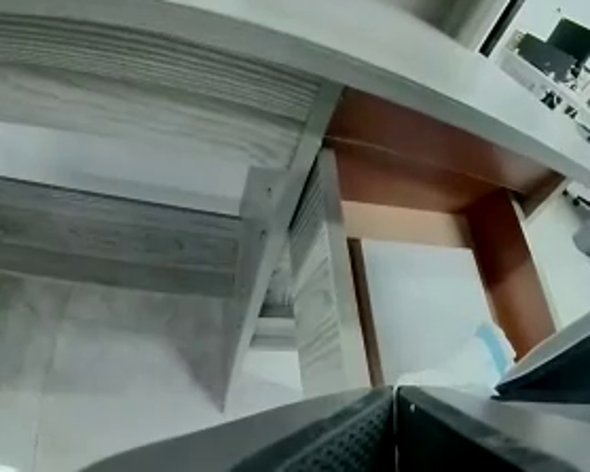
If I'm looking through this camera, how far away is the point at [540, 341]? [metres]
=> 0.195
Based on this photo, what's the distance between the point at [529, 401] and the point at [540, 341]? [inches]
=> 4.0
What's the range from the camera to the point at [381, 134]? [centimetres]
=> 19.0
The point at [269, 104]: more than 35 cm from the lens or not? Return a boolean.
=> False
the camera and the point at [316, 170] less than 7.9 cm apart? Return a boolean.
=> False
